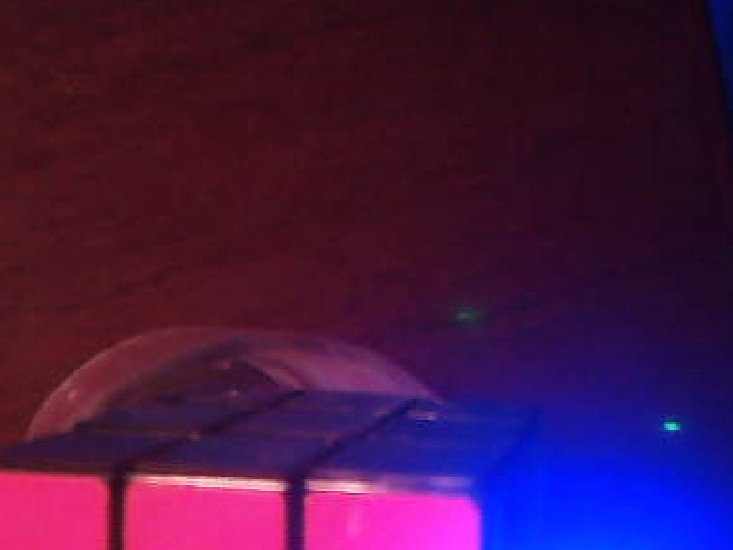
distance camera the spot at column 481, row 190
Measure in centimetres. Leave out the unit.
25.1
Straight-line distance, the spot at column 617, row 327 to the spot at column 44, row 247? Measure in centimetres. Leave out the unit.
16.6
Compute the depth of the spot at column 712, row 253 in camera coordinates. Measure in centimetres. Leave out the unit.
28.1
Is distance camera to the spot at column 617, row 327 smaller than 45 centimeters? (yes/no)
Yes
For this image, determine the depth of the spot at column 33, row 63. Measure in centimetres. Leave out the unit.
20.6
farther from camera: the spot at column 58, row 148 than the spot at column 596, row 243? (yes/no)
No
How far into the scene is the spot at column 44, row 247, counting from the camera? Measure in centimetres. Leave out the unit.
20.7
Distance of the spot at column 33, row 63 relative to the spot at column 712, row 253? Measure in centimetres. Leave out the unit.
21.1
